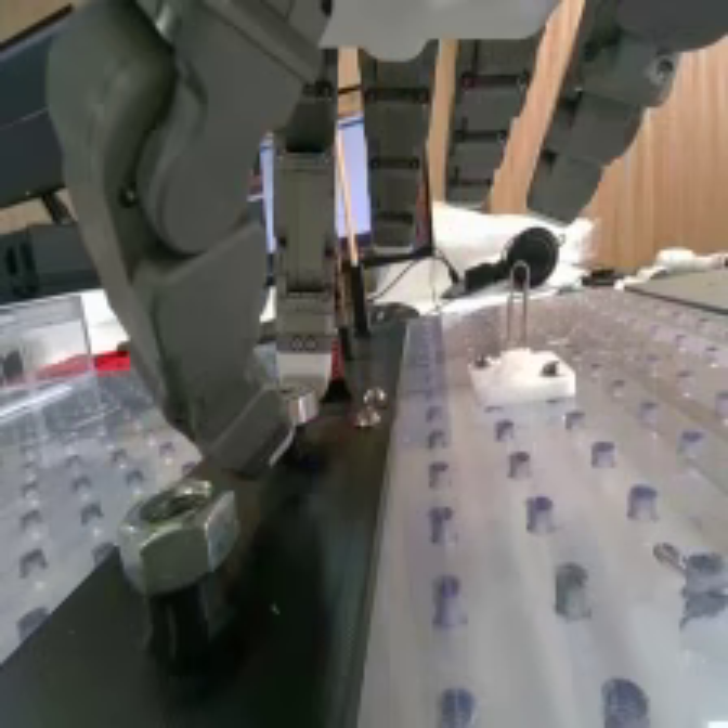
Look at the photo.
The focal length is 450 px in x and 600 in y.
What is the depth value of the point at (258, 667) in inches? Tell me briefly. Looks like 2.9 inches.
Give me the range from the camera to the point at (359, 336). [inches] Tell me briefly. Approximately 13.0 inches.
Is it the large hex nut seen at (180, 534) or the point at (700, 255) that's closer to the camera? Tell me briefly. The large hex nut seen at (180, 534).
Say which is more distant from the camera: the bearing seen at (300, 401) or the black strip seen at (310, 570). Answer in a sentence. The bearing is further.
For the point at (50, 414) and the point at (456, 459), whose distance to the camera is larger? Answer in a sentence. That would be the point at (50, 414).
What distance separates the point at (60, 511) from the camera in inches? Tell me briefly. Roughly 6.3 inches from the viewpoint.
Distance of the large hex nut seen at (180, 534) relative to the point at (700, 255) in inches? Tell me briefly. About 117.1 inches, straight-line.
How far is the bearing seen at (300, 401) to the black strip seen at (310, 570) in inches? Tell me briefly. 2.2 inches or so.
